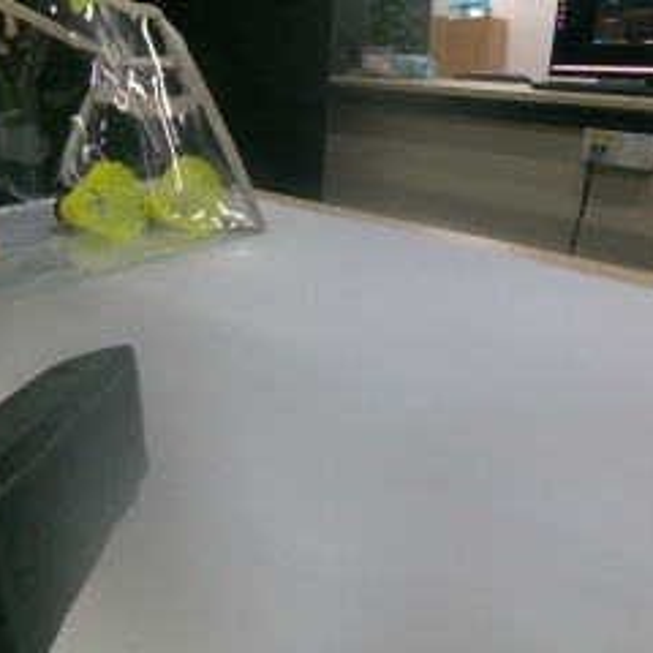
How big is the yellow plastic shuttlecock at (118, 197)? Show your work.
Actual span ≈ 5.4 cm
Edges: (87, 229), (137, 179)
Span in the image = √((137 - 87)² + (229 - 179)²) = 71 px
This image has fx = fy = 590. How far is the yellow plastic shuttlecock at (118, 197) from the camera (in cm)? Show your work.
Distance from the camera = focal length × actual span / span in the image = 590 × 5.4 / 71 = 44.9 cm
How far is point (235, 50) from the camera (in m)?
1.148
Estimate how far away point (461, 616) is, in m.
0.172
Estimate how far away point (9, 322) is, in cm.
34.0
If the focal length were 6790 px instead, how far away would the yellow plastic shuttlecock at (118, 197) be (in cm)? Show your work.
Distance from the camera = focal length × actual span / span in the image = 6790 × 5.4 / 71 = 516.4 cm
